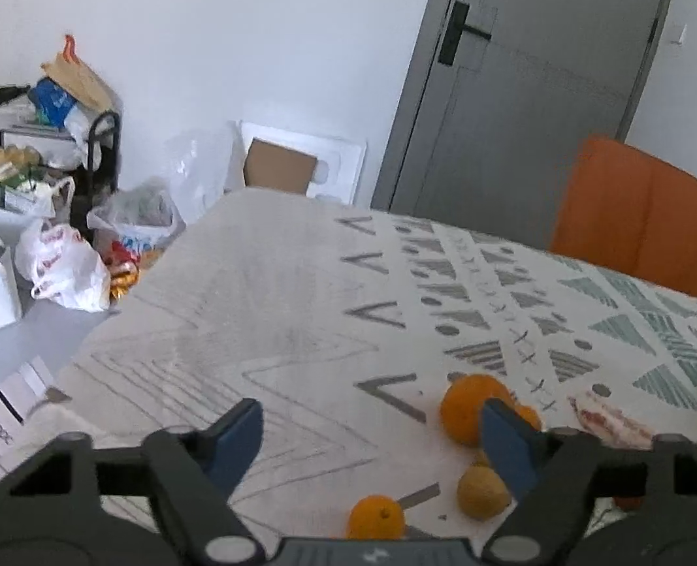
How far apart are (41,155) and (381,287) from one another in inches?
67.26

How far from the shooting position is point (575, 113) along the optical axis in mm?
1603

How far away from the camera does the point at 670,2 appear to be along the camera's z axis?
1333 mm

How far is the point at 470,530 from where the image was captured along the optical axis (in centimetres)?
20.9

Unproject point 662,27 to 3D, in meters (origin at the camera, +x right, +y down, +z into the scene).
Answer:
(1.184, -0.996, 1.388)

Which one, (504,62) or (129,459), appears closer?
(129,459)

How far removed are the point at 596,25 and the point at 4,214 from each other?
7.048ft

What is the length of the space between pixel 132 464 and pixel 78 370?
0.608 ft

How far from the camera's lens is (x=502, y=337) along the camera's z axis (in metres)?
0.357

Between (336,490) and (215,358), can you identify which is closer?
(336,490)

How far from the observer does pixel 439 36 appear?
4.901 ft

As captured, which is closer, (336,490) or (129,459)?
(129,459)

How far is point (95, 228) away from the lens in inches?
59.94

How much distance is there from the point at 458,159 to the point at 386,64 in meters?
0.432

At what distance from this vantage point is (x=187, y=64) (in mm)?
1549

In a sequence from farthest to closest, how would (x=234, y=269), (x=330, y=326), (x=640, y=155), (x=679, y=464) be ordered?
(x=640, y=155) → (x=234, y=269) → (x=330, y=326) → (x=679, y=464)

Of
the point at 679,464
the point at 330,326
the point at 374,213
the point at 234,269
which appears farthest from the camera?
the point at 374,213

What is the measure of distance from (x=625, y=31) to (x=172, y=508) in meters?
1.995

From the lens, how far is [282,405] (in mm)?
255

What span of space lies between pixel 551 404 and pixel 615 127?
173.3 centimetres

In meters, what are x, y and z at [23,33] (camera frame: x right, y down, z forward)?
(-1.310, -0.995, 1.428)

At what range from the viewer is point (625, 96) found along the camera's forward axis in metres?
1.558

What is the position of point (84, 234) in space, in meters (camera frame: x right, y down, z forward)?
(-0.925, -0.172, 1.519)
